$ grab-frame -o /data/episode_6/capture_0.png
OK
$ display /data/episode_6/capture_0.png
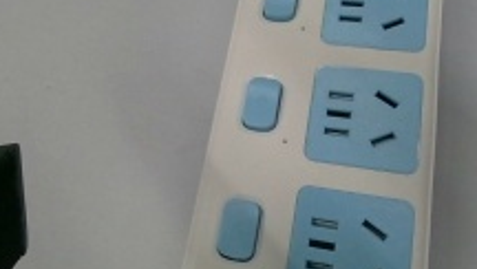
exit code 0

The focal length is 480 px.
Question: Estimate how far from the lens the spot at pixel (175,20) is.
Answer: 21.2 centimeters

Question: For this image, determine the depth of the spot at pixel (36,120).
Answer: 20.4 centimeters

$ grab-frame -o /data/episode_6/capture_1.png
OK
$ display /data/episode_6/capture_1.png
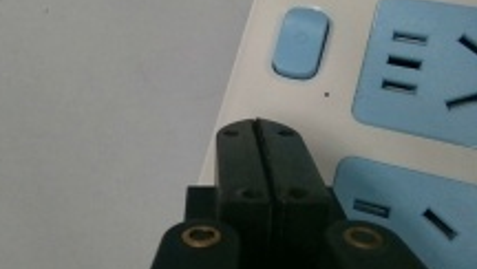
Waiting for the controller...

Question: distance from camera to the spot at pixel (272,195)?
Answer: 7.6 centimeters

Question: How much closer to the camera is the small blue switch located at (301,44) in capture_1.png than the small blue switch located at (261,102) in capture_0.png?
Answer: 4.1 centimeters

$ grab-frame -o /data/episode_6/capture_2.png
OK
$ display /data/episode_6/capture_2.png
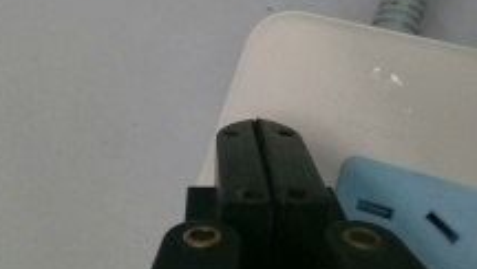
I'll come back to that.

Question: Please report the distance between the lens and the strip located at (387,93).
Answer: 11.6 centimeters

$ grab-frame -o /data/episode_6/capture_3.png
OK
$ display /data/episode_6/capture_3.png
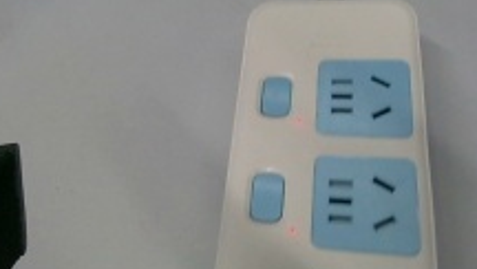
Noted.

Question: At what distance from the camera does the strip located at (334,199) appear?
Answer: 16.7 centimeters

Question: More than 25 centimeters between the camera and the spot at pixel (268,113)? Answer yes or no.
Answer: no

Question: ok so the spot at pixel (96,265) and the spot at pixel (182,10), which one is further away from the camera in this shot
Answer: the spot at pixel (182,10)

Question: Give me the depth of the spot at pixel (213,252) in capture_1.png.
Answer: 6.6 centimeters

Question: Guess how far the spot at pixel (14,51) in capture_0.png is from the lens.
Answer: 21.8 centimeters

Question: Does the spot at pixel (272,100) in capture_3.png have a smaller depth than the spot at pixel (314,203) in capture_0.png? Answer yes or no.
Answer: no

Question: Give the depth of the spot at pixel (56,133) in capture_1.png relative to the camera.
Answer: 15.9 centimeters

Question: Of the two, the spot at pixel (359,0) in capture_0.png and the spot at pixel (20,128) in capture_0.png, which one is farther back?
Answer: the spot at pixel (20,128) in capture_0.png

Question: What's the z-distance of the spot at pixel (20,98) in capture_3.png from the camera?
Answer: 24.5 centimeters

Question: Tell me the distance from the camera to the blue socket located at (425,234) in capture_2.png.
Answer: 10.7 centimeters

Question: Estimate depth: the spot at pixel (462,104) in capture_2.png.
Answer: 11.3 centimeters

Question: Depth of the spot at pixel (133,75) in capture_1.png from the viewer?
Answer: 16.0 centimeters

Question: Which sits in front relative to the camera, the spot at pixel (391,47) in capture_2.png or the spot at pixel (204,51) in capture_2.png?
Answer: the spot at pixel (391,47) in capture_2.png

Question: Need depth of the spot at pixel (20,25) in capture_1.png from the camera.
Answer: 17.4 centimeters

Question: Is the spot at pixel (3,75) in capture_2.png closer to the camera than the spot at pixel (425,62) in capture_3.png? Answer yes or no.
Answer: yes

